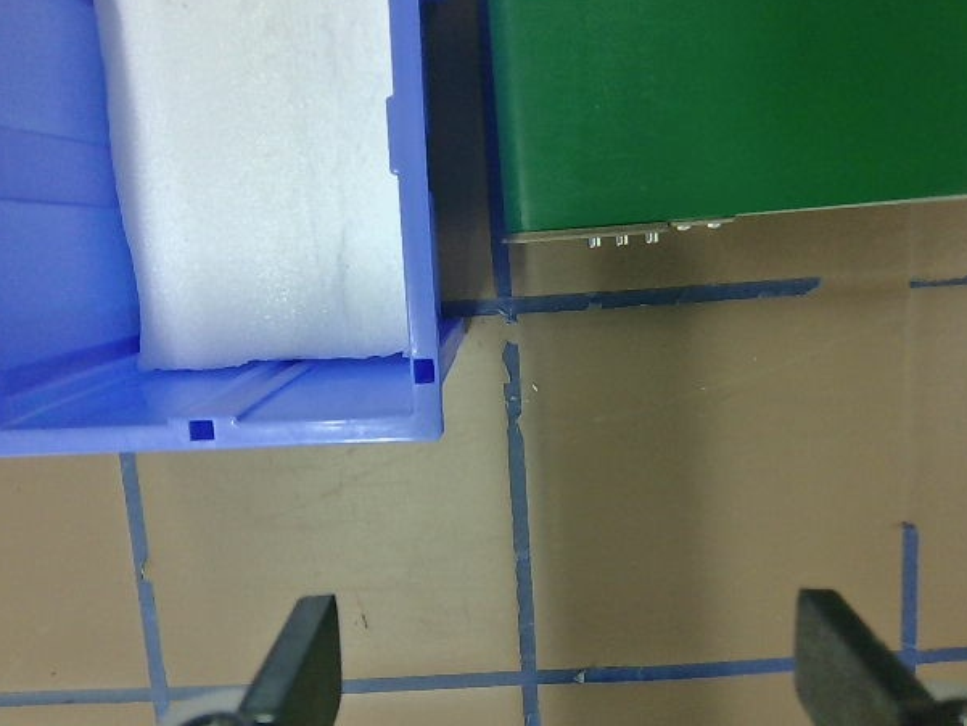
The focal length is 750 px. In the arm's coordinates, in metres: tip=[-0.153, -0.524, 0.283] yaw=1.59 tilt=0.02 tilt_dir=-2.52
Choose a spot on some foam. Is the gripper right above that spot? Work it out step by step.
Foam: at (250, 58)
Going straight down, the gripper lands at: (532, 390)
Offset right in the image ~ -0.146 m
Offset up in the image ~ 0.186 m
Image right, in the arm's axes = (cos(yaw), sin(yaw)) = (cos(1.59), sin(1.59)) = (-0.019, 1.000)
Image up, in the arm's axes = (-sin(yaw), cos(yaw)) = (-1.000, -0.019)
Move = offset right * image right + offset up * image up = -0.146 * (-0.019, 1.000) + 0.186 * (-1.000, -0.019) = (-0.183, -0.150) m
New position = tip + move = (-0.153, -0.524) + (-0.183, -0.150) = (-0.336, -0.674) m
Length of the move = sqrt((-0.183)**2 + (-0.150)**2) = 0.237 m
Lined up (within 0.02 m)? 0.237 >= 0.02, so no
